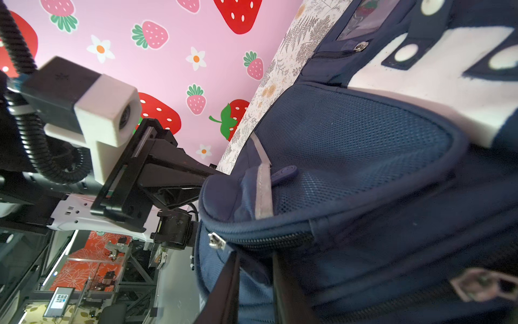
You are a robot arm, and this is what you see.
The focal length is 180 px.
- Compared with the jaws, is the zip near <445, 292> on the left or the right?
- My answer: right.
